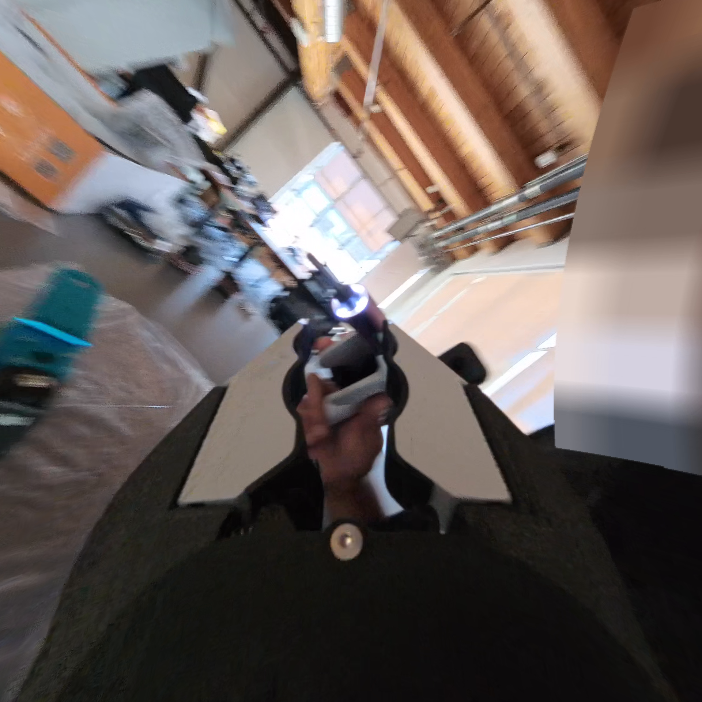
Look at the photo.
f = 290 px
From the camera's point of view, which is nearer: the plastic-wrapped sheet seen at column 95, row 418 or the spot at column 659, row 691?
Pretty sure it's the spot at column 659, row 691.
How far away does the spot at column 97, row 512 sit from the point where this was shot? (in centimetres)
About 16.3 cm from the camera.
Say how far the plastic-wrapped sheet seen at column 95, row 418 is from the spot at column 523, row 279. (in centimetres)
About 404.8 cm apart.
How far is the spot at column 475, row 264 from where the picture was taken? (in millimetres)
The spot at column 475, row 264 sits about 4954 mm away.
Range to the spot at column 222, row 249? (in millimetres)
About 4118 mm from the camera.
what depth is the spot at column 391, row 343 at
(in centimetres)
I'd estimate 12.1 cm.
